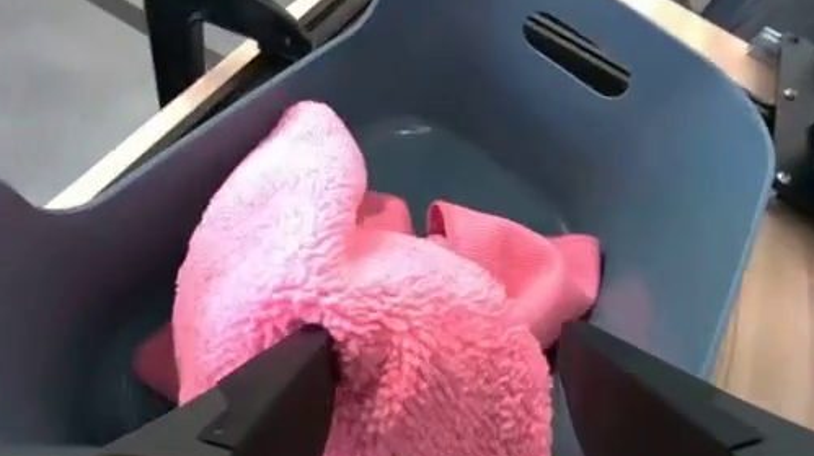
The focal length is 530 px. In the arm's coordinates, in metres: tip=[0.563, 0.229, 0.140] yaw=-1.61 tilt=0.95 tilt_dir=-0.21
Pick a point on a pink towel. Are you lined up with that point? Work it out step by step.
Pink towel: pixel (403, 349)
Where the gripper would land, going straight down: (455, 347)
Error right in the image ≈ -0.012 m
Error up in the image ≈ -0.004 m
Image right, in the arm's axes = (cos(yaw), sin(yaw)) = (cos(-1.61), sin(-1.61)) = (-0.039, -0.999)
Image up, in the arm's axes = (-sin(yaw), cos(yaw)) = (0.999, -0.039)
Move = error right * image right + error up * image up = -0.012 * (-0.039, -0.999) + (-0.004) * (0.999, -0.039) = (-0.004, 0.012) m
Target = tip + move = (0.563, 0.229) + (-0.004, 0.012) = (0.559, 0.241) m
Distance to move = sqrt((-0.004)^2 + 0.012^2) = 0.013 m
Lined up (within 0.02 m)? 0.013 < 0.02, so yes
